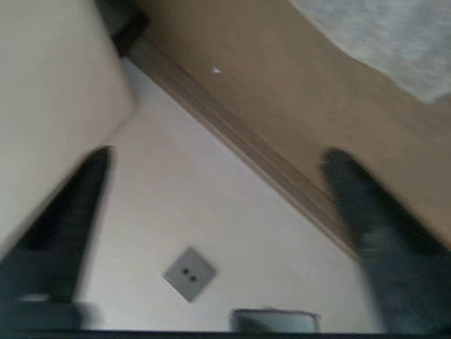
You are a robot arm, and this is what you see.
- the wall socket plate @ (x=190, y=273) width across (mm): 86
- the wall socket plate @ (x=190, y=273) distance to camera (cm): 68
